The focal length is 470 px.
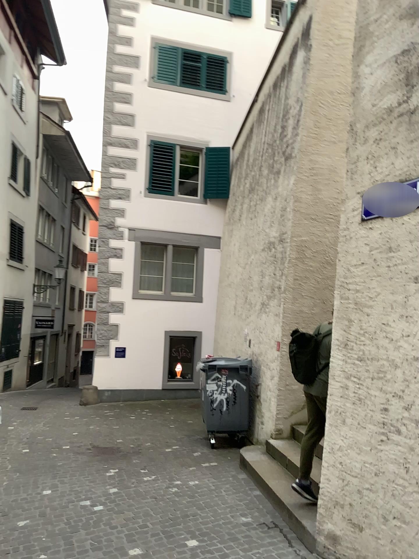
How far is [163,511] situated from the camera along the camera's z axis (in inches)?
176

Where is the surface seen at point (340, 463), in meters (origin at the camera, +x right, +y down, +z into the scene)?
(0.97, 1.38, 3.47)

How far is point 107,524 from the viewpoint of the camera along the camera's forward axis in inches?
167

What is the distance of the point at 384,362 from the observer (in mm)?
3223

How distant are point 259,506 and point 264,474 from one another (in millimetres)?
354

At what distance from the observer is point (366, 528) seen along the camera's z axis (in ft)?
10.4

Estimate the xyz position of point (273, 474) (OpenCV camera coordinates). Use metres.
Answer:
(0.63, 1.98, 4.72)

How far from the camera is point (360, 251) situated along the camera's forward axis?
360cm

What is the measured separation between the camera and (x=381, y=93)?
11.8 ft

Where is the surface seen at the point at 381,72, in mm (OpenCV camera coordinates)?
(1329, -1594, 3613)

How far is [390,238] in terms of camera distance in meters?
3.32

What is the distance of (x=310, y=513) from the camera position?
3.99 m

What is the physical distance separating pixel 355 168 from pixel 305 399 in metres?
2.14

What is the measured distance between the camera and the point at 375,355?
3305 mm
